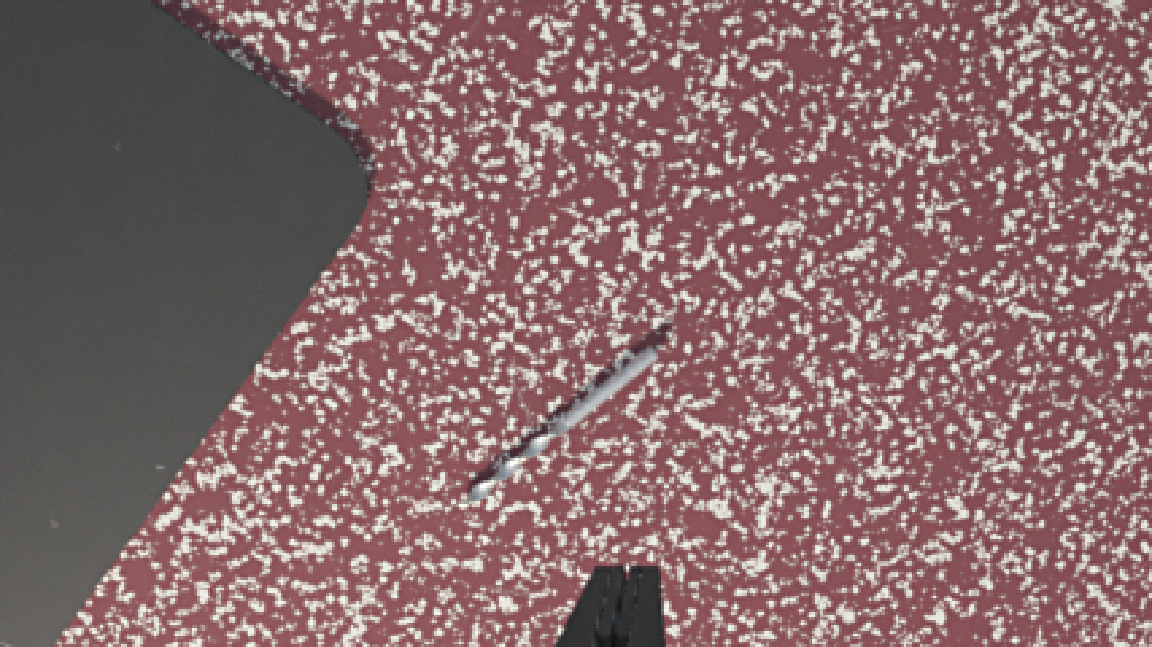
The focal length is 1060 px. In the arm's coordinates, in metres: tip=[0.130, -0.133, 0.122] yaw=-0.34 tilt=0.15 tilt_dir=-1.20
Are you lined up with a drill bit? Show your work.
Drill bit: pixel (565, 421)
Spot straight below the gripper: (625, 415)
Gap right in the picture ≈ -0.014 m
Gap up in the picture ≈ 0.000 m
Picture right, in the arm's axes = (cos(yaw), sin(yaw)) = (cos(-0.34), sin(-0.34)) = (0.943, -0.333)
Picture up, in the arm's axes = (-sin(yaw), cos(yaw)) = (0.333, 0.943)
Move = gap right × picture right + gap up × picture up = -0.014 × (0.943, -0.333) + 0.000 × (0.333, 0.943) = (-0.013, 0.005) m
Target = tip + move = (0.130, -0.133) + (-0.013, 0.005) = (0.117, -0.128) m
Distance to move = √((-0.013)² + 0.005²) = 0.014 m
Lined up (within 0.02 m)? 0.014 < 0.02, so yes
